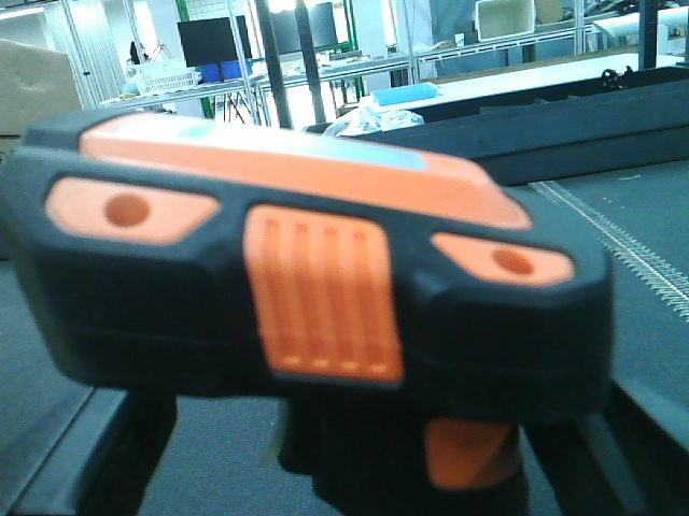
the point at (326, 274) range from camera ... 7.0 cm
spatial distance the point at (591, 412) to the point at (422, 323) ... 4.1 cm
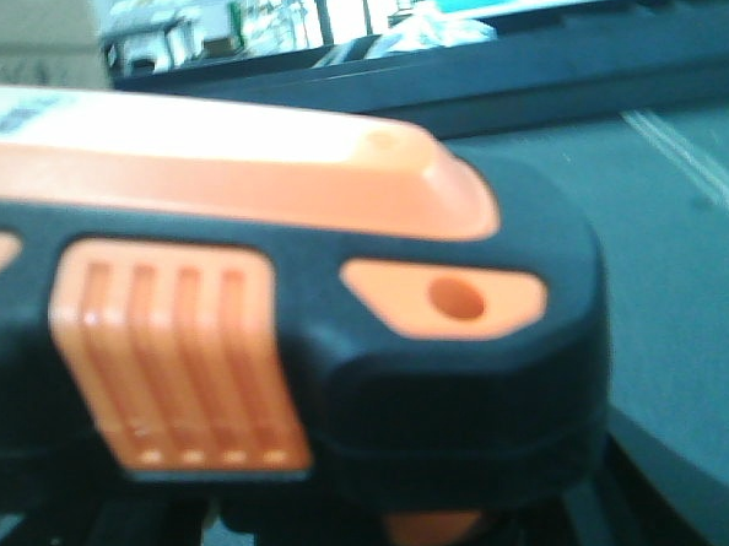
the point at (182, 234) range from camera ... 6.3 cm
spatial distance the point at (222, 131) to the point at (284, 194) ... 1.7 cm
